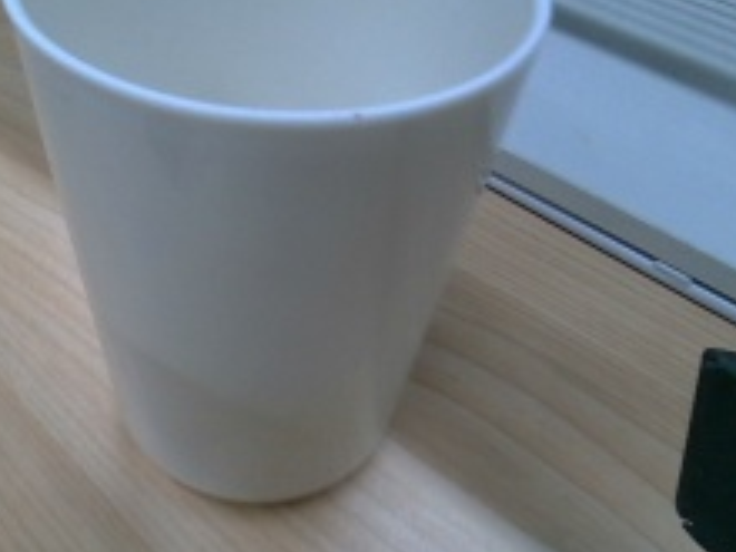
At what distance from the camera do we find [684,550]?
0.17 m

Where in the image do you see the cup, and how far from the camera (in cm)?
(272, 205), 9.2 cm

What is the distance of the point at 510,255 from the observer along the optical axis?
8.55 inches

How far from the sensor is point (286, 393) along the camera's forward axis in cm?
12.4

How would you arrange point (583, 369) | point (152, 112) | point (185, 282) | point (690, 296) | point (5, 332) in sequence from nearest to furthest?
point (152, 112) < point (185, 282) < point (5, 332) < point (583, 369) < point (690, 296)

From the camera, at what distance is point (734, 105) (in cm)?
25.5

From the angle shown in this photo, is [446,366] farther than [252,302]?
Yes

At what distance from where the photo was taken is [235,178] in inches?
3.50

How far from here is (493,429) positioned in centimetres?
17.7

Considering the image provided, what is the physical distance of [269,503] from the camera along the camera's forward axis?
0.15 m

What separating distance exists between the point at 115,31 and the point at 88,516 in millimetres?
98

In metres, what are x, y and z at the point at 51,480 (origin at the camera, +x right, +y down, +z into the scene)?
(-0.070, 0.045, 0.150)

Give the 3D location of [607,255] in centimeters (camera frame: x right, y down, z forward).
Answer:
(6.8, -0.5, 22.3)

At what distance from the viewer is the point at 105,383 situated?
0.17m

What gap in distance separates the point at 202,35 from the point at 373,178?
0.07 metres

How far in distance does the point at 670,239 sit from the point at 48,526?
172mm

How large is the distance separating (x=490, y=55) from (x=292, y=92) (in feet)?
0.15

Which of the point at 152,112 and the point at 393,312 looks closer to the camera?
the point at 152,112
